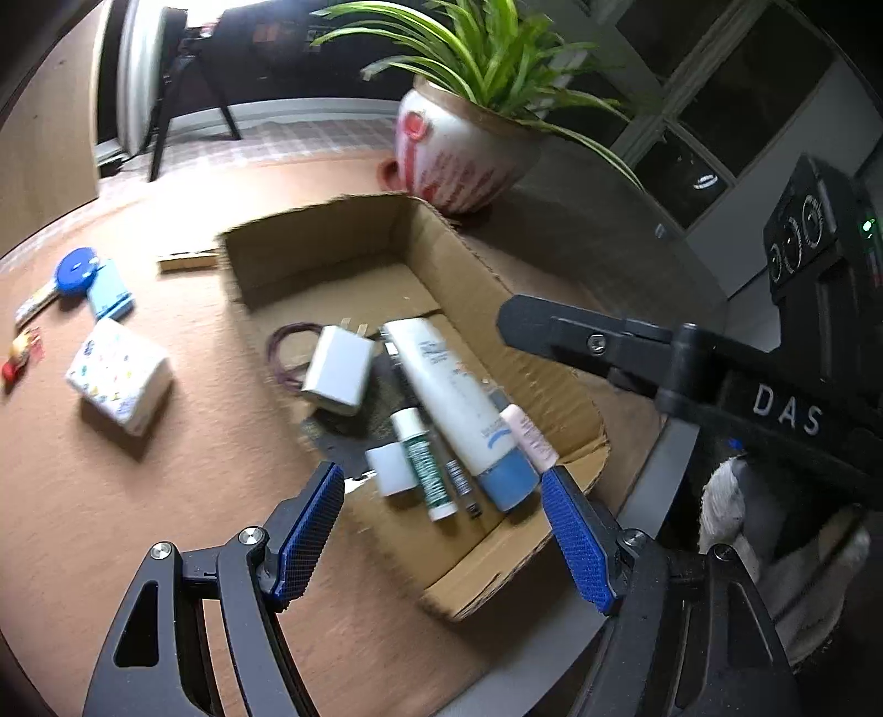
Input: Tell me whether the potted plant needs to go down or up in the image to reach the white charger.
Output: Down
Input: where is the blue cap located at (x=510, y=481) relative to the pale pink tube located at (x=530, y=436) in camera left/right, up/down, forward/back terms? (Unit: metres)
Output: 0.020 m to the left / 0.022 m down / 0.032 m back
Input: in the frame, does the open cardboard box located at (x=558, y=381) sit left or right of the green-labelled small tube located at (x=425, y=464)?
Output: Right
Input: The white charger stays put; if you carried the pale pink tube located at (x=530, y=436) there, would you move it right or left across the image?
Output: Left
